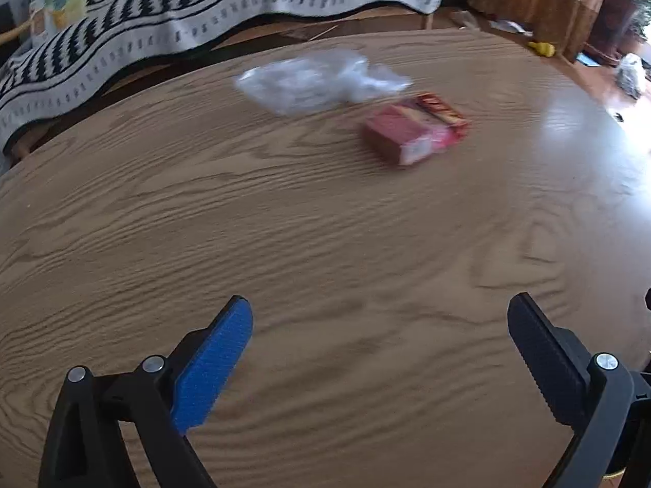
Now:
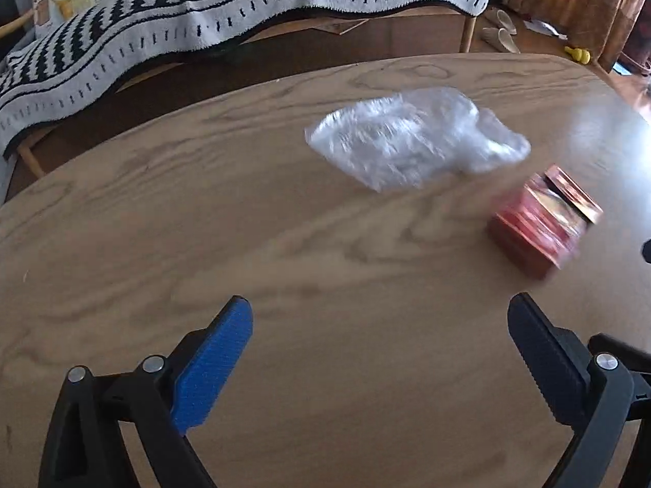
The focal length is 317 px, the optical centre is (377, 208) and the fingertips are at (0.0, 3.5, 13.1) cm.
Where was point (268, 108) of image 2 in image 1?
[220, 77]
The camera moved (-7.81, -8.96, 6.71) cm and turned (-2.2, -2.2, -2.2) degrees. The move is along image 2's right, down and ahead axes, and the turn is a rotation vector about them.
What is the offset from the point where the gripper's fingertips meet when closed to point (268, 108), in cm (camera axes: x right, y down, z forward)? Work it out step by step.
Match in image 1: (220, 77)
Lens distortion: too large to triangulate
Estimated depth: about 26.7 cm
Right of the camera: about -9.9 cm
Down from the camera: about -9.1 cm
Offset = (right, down, depth) - fingertips = (-9.9, -9.1, 26.7) - (0.0, 3.5, 13.1) = (-9.9, -12.6, 13.6) cm
Is that point where the fingertips would close? no
